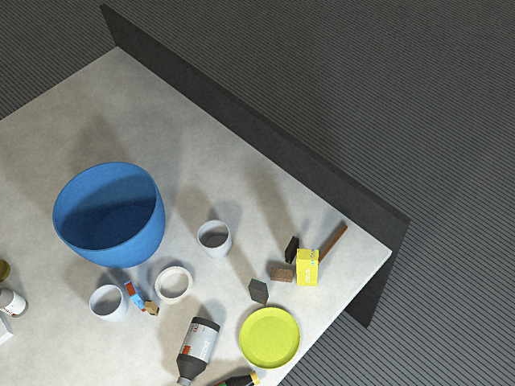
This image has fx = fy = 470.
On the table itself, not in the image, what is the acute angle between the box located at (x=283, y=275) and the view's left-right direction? 10°
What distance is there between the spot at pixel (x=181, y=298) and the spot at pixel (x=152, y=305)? 7cm
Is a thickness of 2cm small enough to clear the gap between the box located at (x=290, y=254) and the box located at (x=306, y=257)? yep
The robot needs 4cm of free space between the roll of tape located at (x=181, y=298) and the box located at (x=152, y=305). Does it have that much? nope
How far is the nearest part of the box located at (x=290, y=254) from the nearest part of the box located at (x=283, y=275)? 2cm
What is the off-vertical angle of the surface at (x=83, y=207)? 11°
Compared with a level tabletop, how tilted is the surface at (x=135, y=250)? 85°
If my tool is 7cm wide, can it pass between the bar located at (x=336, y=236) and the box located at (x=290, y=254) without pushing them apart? nope
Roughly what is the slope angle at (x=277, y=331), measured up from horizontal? 0°
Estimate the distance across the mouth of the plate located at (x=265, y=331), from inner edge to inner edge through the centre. 14cm
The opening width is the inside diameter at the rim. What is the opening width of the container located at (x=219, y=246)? 8cm
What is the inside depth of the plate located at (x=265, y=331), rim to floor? 1cm
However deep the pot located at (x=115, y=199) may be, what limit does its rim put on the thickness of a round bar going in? 24cm
